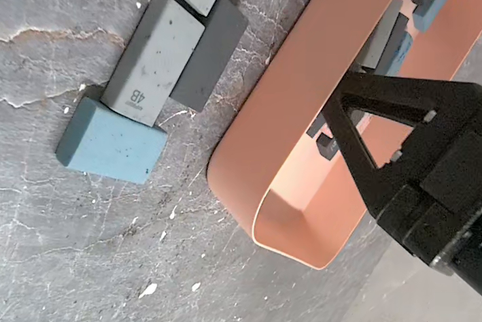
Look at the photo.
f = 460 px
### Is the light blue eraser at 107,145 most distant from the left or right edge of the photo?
right

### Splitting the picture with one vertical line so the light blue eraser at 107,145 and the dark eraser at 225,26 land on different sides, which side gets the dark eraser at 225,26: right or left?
right

